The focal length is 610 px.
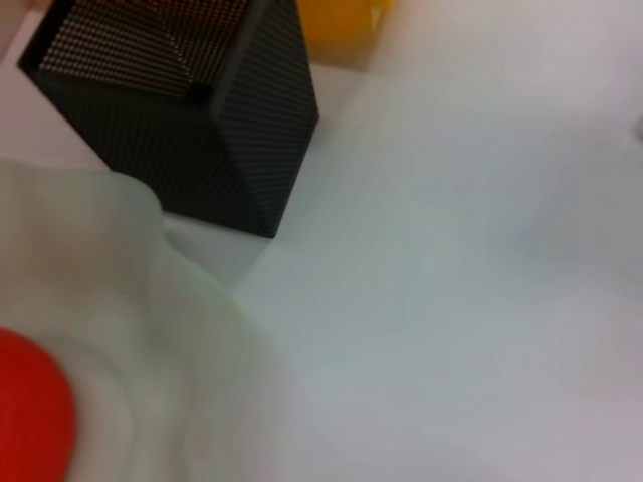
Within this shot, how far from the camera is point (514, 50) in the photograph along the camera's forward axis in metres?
0.31

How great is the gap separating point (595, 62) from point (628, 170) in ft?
0.20

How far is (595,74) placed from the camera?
0.30m

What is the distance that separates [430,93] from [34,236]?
0.20 m

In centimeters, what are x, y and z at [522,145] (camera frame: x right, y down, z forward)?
(9.8, -4.6, 29.0)

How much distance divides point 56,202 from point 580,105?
24.3 cm

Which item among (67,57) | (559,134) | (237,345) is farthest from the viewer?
(559,134)

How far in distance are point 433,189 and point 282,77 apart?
91 millimetres

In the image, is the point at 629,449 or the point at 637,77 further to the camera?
the point at 637,77

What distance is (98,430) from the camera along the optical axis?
10.38 inches

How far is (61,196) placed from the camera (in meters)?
0.26

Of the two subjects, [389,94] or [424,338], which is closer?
[424,338]

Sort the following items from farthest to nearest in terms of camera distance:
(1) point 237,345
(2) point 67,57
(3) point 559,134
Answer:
(3) point 559,134 > (1) point 237,345 > (2) point 67,57

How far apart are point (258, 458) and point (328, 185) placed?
0.13m

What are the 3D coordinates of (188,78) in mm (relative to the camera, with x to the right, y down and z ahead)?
(-64, -83, 311)

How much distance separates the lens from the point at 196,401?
25.6 centimetres

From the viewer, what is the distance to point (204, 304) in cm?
23.9

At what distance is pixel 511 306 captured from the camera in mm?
263

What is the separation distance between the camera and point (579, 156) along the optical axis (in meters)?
0.28

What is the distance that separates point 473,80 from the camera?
0.31 meters

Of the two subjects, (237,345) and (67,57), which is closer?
(67,57)

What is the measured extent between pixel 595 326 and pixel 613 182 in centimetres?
6.8

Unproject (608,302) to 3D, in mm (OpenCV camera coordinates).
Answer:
(123, 25, 258)
